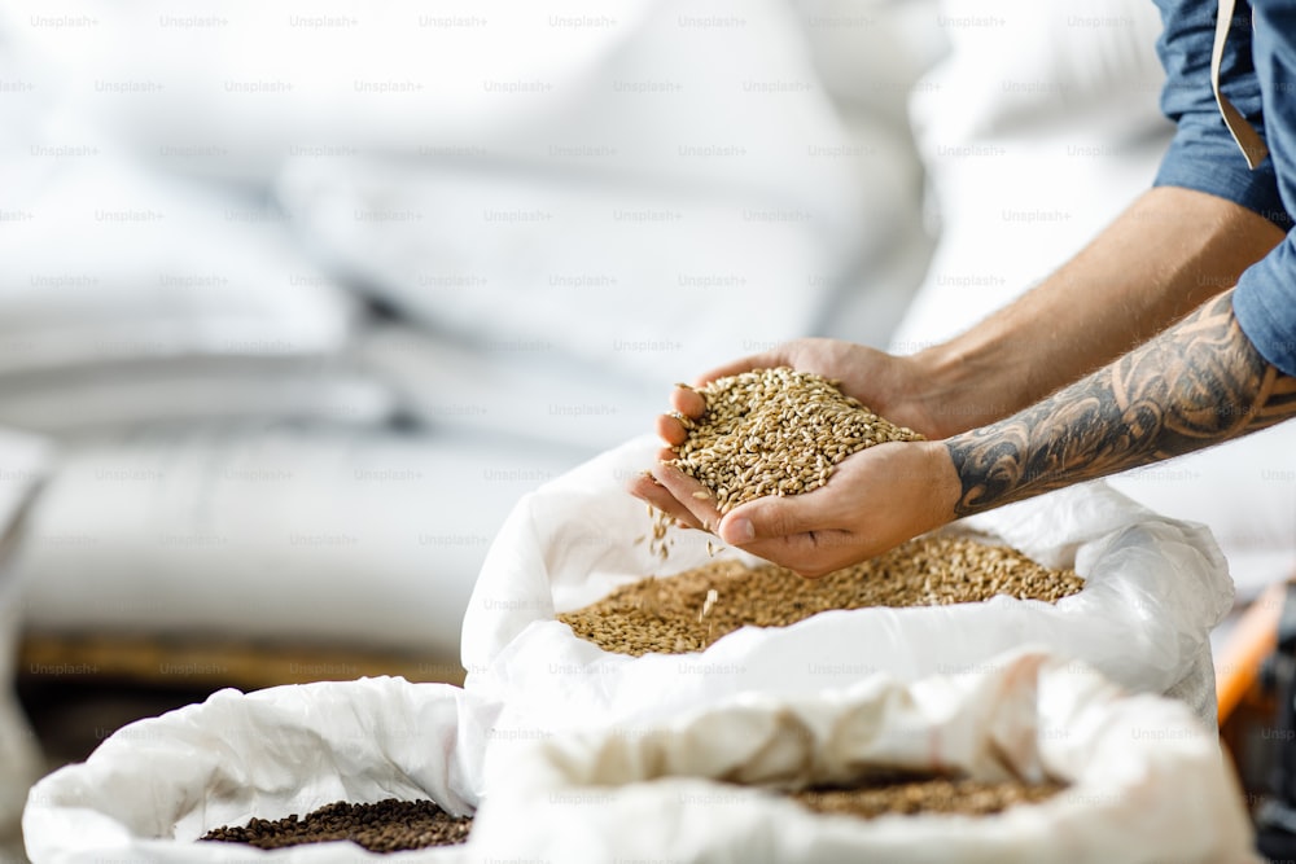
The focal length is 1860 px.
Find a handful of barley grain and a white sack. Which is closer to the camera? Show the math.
Handful of barley grain: pixel (776, 434), depth: about 109.2 cm
White sack: pixel (826, 649), depth: about 92.4 cm
Compare the depths: 92.4 < 109.2
Closer to the camera: white sack
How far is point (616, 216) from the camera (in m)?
1.586
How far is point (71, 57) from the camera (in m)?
1.633
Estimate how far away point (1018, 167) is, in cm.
152.7
